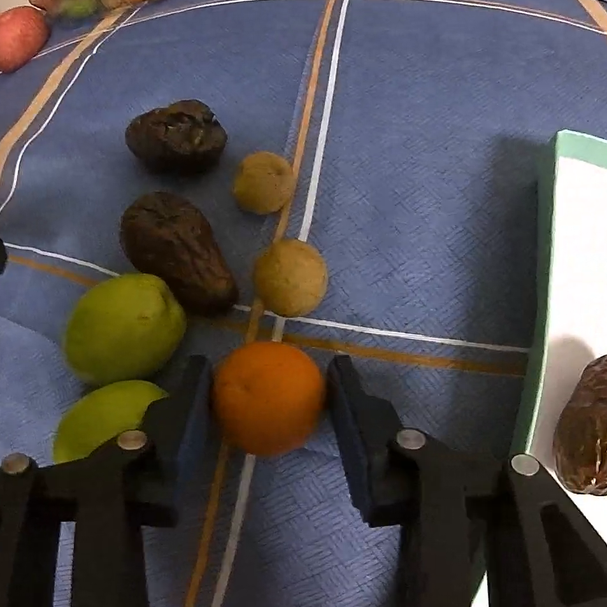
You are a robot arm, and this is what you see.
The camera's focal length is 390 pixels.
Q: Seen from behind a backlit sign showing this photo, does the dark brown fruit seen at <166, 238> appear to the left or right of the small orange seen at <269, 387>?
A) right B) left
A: A)
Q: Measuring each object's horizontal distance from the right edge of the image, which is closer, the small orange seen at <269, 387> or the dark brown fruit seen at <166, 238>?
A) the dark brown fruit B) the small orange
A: B)
